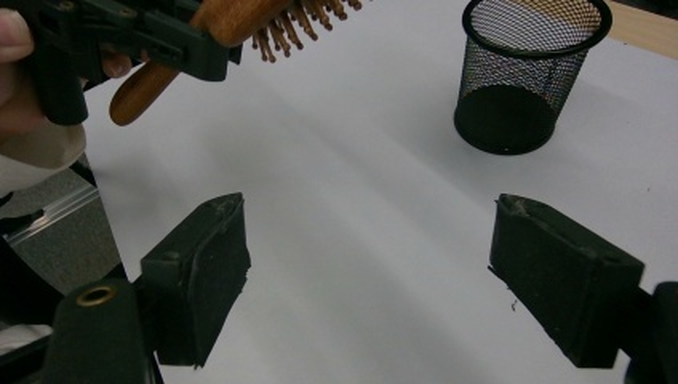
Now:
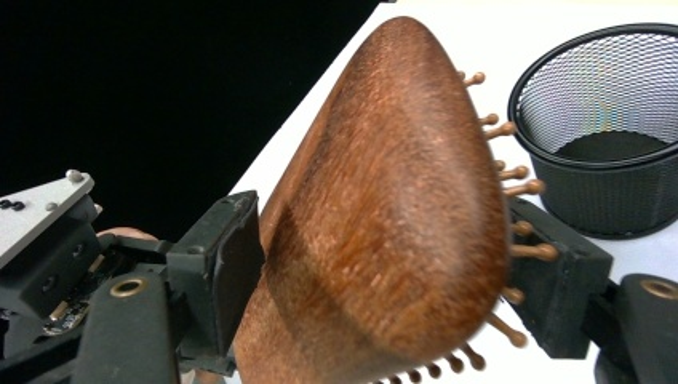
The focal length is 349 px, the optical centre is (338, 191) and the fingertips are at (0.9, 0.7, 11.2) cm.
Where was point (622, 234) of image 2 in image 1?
[503, 149]
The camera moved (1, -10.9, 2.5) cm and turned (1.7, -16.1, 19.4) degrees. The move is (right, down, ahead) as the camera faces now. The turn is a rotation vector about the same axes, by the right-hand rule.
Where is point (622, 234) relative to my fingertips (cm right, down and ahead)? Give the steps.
Match in image 1: (503, 149)
Lens distortion: small
Corrected for the turn = (503, 149) rotated by (-1.7, 16.1, -19.4) degrees = (613, 72)
Parallax in y = 72 − 234 = -162 px
Pixels from centre = 72 − 191 = -119 px
Depth = (focal length × move down − pixels from centre × move ahead) / parallax = (349 × (-10.9) − (-119) × 2.5) / (-162) = (-3804.1 − (-297.5)) / (-162) = -3506.6 / (-162) = 21.6 cm
Right of the camera ≈ 17.8 cm
Down from the camera ≈ 2.7 cm
From the fingertips = (right, down, depth) − fingertips = (17.8, 2.7, 21.6) − (0.9, 0.7, 11.2) = (16.9, 2.0, 10.4) cm
Between the fingers? no
